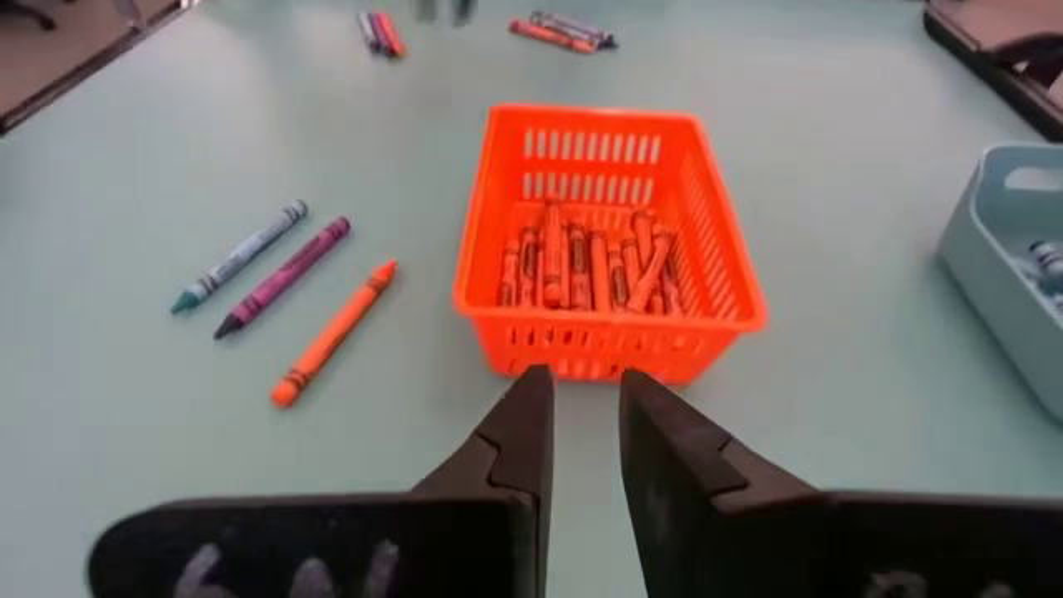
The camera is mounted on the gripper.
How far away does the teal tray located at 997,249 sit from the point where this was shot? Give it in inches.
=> Approximately 10.0 inches.
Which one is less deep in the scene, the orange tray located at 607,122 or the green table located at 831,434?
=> The green table.
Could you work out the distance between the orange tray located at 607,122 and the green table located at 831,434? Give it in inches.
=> Approximately 7.3 inches.
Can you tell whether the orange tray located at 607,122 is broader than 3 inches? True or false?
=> True.
